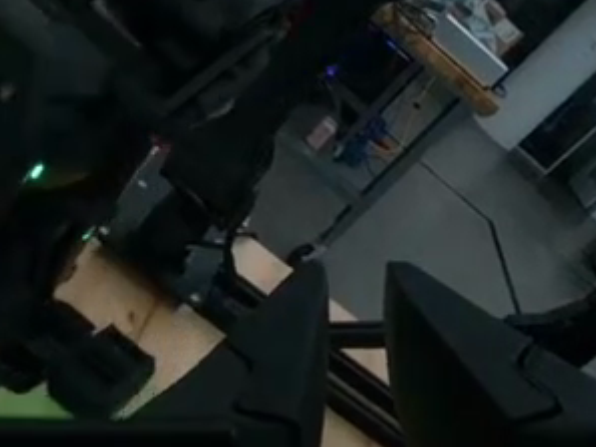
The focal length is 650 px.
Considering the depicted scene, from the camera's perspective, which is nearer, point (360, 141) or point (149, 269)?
point (149, 269)

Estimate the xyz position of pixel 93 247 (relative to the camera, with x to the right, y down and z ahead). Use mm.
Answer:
(-191, 22, 611)

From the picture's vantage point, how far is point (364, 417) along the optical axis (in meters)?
0.703

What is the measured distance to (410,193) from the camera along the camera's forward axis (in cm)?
416.7

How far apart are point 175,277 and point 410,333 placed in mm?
559

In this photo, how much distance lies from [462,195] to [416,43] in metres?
2.812

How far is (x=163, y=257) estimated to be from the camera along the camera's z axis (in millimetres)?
625

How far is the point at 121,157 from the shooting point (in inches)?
10.69

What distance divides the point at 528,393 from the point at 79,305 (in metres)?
0.531

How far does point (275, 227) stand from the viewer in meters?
2.671

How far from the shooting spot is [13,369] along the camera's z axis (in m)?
0.300

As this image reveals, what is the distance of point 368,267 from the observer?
3.006 meters

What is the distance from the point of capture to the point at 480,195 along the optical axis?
16.449 ft

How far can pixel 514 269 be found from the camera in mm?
4471

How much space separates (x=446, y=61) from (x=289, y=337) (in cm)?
221.9

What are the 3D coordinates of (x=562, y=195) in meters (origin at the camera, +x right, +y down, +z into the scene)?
(2.257, -0.244, 5.506)

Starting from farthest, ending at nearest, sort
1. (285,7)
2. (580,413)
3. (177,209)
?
(177,209)
(285,7)
(580,413)

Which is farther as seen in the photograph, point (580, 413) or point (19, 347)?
point (19, 347)

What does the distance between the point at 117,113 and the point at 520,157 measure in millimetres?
5627

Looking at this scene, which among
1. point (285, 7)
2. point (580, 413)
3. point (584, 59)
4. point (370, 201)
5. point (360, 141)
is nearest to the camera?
point (580, 413)

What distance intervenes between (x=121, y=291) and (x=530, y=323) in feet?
1.263

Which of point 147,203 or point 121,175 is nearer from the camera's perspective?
point 121,175

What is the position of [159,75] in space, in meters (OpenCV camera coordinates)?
(-0.056, -0.060, 0.258)
